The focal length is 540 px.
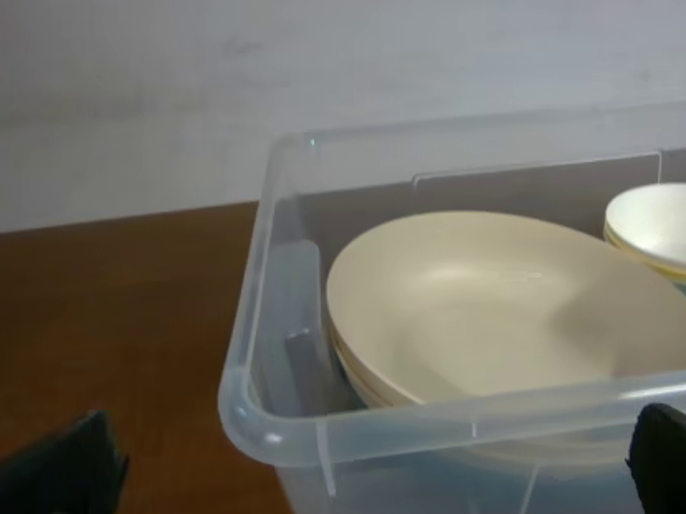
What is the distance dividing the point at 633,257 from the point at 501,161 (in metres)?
0.114

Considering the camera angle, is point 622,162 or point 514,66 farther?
point 514,66

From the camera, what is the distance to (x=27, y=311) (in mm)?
474

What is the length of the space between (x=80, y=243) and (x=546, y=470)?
0.531 metres

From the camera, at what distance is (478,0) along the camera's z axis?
1.774ft

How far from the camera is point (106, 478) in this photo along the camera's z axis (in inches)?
3.75

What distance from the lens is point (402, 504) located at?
0.632 feet

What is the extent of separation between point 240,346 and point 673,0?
626 mm

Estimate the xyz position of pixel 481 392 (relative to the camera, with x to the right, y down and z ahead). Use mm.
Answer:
(76, 73, 288)

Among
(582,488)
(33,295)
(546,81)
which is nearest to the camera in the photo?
(582,488)

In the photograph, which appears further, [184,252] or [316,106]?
[316,106]

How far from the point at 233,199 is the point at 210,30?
0.181m

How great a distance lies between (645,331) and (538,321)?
0.064 m

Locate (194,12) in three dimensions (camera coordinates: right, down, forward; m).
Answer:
(-0.145, -0.240, 0.530)

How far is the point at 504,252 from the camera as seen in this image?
1.204 ft

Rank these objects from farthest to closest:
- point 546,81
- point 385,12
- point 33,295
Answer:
point 546,81 → point 385,12 → point 33,295

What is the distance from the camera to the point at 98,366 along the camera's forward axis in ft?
1.311

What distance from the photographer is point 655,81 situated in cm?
59.6

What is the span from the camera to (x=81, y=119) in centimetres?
57.1

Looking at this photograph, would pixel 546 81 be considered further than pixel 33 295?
Yes

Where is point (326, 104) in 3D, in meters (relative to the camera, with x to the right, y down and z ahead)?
(-0.017, -0.165, 0.581)

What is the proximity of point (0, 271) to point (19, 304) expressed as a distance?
0.270ft

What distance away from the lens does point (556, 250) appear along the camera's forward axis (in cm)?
35.7
